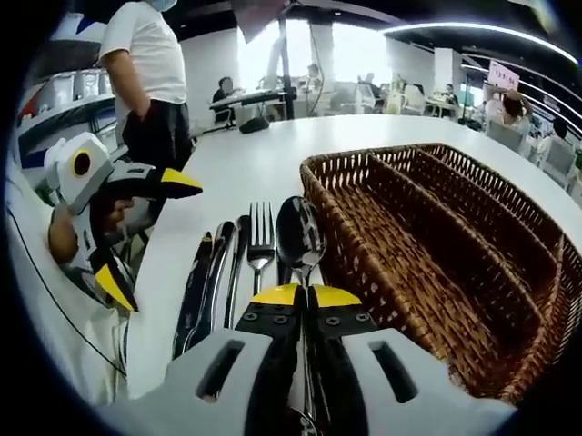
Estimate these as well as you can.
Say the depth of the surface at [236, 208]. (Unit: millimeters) I'd estimate 222mm.
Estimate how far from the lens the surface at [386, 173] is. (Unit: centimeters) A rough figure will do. The depth is 19cm.
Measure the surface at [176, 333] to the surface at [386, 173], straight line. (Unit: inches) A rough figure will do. Roughly 9in in a straight line.
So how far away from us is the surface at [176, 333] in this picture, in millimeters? Looks like 95mm.
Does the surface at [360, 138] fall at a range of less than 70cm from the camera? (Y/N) Y
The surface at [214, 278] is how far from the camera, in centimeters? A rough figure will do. About 14cm.
